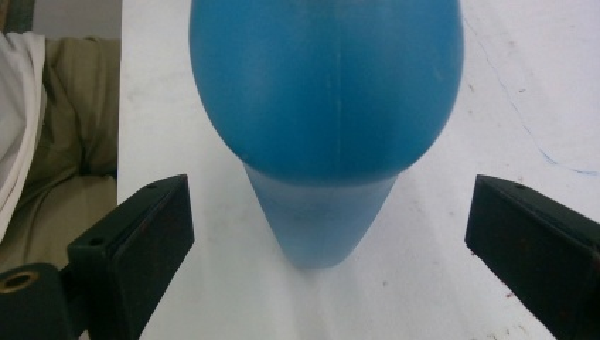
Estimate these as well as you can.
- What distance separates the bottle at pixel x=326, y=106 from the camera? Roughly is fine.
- 46 mm.
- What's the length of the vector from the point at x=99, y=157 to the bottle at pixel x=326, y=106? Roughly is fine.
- 451 mm.
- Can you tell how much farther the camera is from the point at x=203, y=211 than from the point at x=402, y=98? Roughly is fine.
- 163 mm.
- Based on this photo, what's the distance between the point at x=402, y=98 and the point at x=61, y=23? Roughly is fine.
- 1526 mm.
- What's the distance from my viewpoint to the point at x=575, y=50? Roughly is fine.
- 253 mm.
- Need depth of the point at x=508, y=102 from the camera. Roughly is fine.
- 236 mm.
